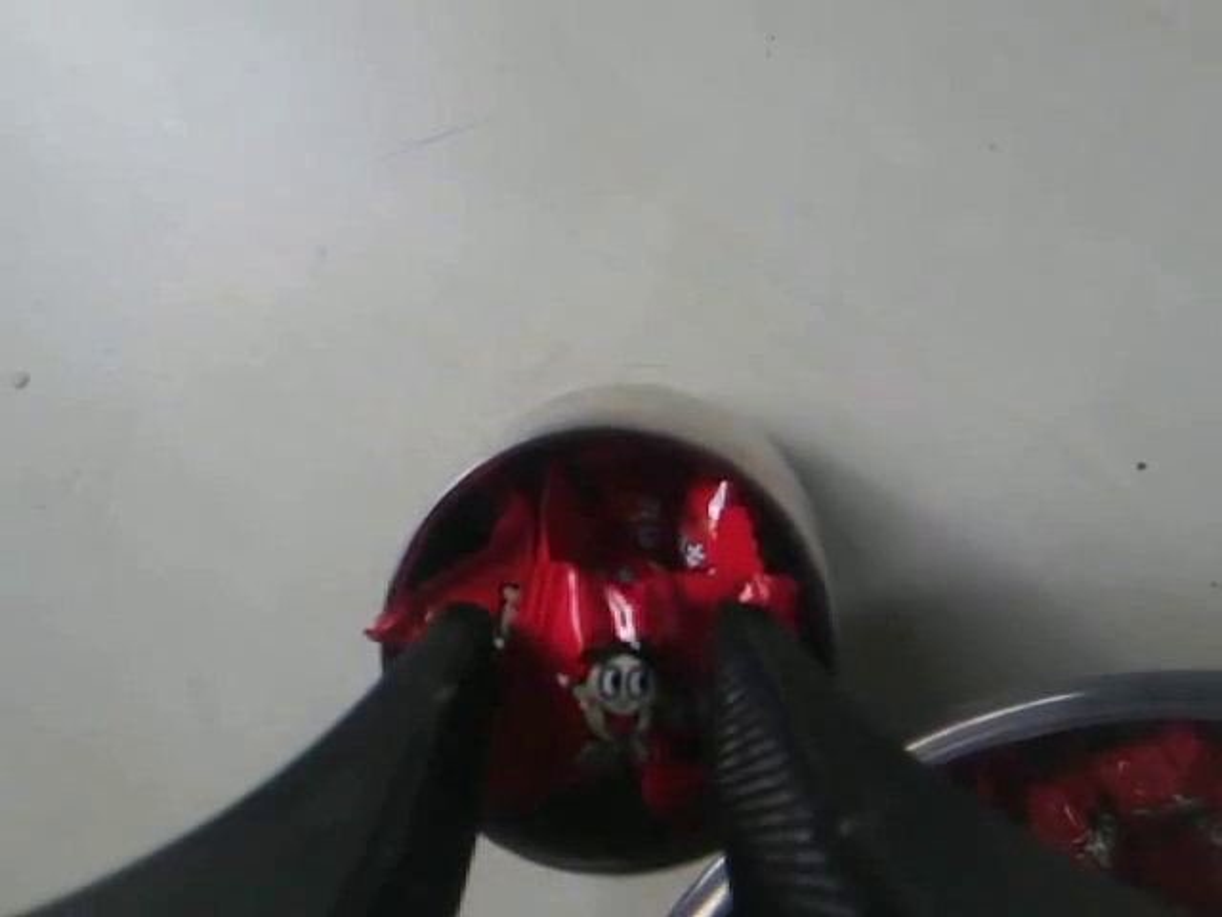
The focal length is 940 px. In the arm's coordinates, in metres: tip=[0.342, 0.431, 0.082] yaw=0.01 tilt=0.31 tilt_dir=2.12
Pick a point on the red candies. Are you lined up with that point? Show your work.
Red candies: pixel (611, 690)
Spot straight below the gripper: (611, 648)
Offset right in the picture ~ 0.000 m
Offset up in the picture ~ -0.006 m
Picture right, in the arm's axes = (cos(yaw), sin(yaw)) = (cos(0.01), sin(0.01)) = (1.000, 0.010)
Picture up, in the arm's axes = (-sin(yaw), cos(yaw)) = (-0.010, 1.000)
Move = offset right * picture right + offset up * picture up = 0.000 * (1.000, 0.010) + (-0.006) * (-0.010, 1.000) = (0.000, -0.006) m
Goal = tip + move = (0.342, 0.431) + (0.000, -0.006) = (0.342, 0.425) m
Length of the move = sqrt(0.000**2 + (-0.006)**2) = 0.006 m
Lined up (within 0.02 m)? 0.006 < 0.02, so yes
